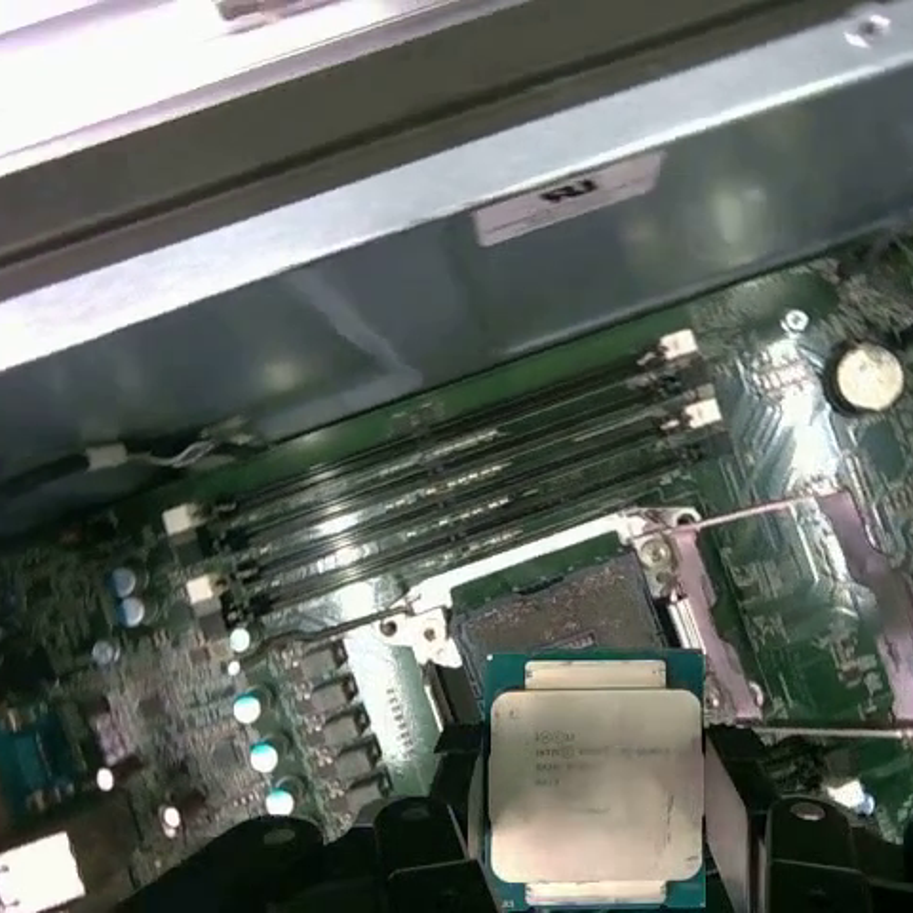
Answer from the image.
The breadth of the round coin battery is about 25 millimeters.
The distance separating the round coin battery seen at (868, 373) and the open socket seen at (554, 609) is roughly 117 millimeters.
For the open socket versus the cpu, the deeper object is the open socket.
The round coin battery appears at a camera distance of 225 millimeters.
